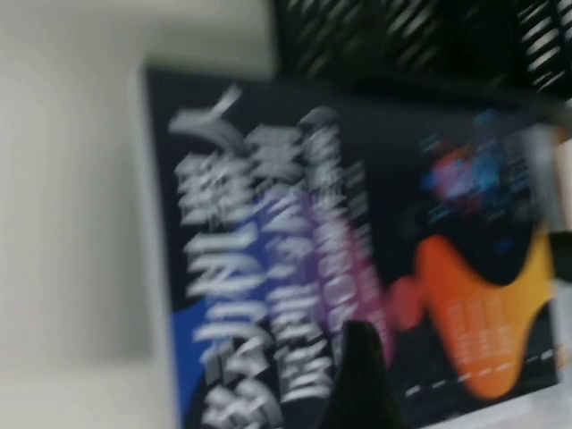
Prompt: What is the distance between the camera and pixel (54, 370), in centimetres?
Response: 26.6 cm.

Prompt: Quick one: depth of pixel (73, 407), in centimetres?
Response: 26.6 cm.

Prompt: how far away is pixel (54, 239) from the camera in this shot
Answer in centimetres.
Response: 28.1 cm.

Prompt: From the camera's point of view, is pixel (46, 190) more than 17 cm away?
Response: Yes.

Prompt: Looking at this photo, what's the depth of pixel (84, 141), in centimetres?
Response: 30.2 cm.

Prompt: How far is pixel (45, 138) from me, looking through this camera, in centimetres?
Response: 29.1 cm.

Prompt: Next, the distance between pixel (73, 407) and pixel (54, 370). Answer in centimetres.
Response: 2.1 cm.

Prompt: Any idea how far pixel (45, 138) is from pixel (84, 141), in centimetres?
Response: 2.0 cm.

